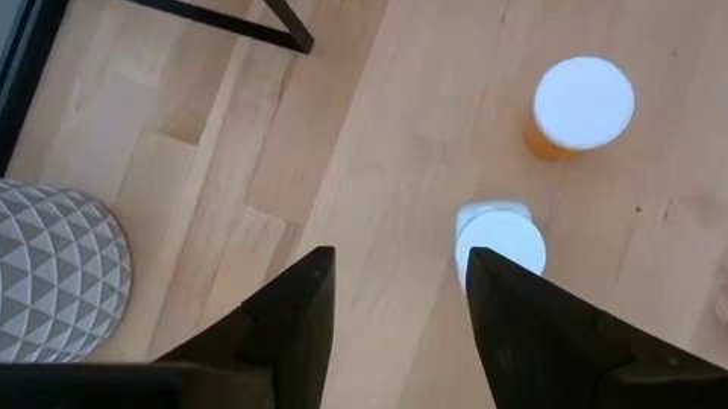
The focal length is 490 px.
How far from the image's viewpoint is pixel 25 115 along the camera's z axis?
0.36 meters

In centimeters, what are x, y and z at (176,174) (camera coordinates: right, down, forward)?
(-13.0, -2.1, 33.8)

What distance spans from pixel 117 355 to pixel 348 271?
173 mm

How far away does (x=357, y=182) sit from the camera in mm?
315

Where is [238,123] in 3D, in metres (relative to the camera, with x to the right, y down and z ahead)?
(-0.085, -0.055, 0.332)

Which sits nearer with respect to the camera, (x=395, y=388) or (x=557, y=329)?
(x=557, y=329)

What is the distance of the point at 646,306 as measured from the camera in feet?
0.92

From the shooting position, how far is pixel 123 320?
0.34 m

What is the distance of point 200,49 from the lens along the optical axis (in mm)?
342

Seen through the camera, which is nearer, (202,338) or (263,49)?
(202,338)

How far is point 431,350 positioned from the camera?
0.29 metres

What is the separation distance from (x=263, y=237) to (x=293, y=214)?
0.083 ft

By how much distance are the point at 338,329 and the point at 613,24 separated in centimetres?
25.2

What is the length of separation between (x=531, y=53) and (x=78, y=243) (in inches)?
11.85

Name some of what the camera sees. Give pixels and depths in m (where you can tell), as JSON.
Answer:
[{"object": "white bottle", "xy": [502, 243]}, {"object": "orange bottle", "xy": [580, 108], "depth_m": 0.234}]

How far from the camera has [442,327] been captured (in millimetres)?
295

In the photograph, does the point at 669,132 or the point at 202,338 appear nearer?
the point at 202,338

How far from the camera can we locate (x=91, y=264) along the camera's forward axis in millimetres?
298
